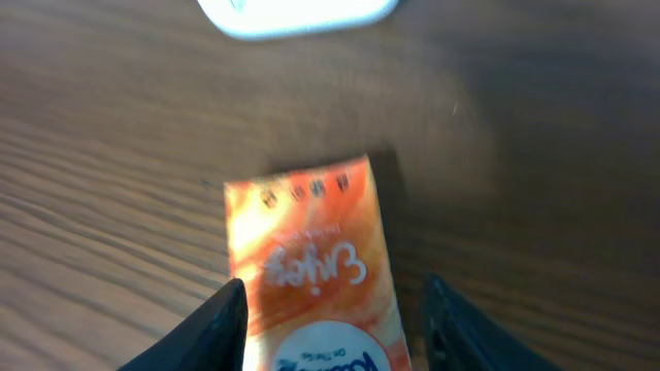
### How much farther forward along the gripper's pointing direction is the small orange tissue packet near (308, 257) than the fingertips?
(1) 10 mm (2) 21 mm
(1) 10 mm

